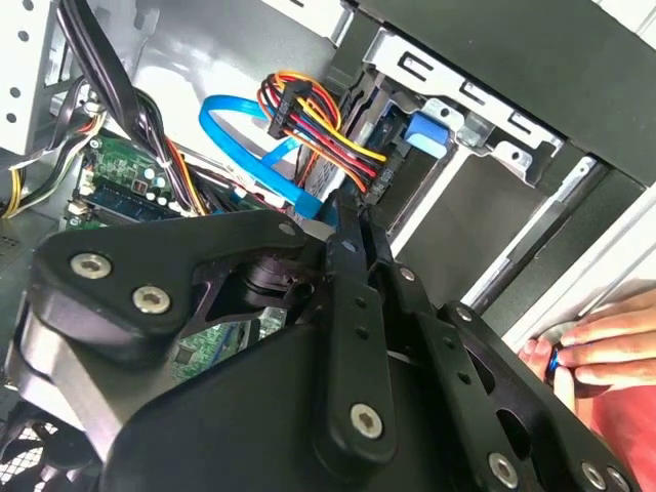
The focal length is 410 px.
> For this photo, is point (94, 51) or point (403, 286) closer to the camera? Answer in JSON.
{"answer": "point (403, 286)"}
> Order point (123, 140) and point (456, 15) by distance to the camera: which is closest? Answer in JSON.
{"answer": "point (456, 15)"}
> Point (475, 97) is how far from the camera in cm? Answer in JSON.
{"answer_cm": 14.3}
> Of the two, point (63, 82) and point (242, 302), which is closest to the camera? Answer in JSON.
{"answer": "point (242, 302)"}
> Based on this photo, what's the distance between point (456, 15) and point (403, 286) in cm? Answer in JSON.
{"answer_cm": 8.7}
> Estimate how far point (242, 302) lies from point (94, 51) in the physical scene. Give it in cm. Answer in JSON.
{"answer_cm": 13.7}
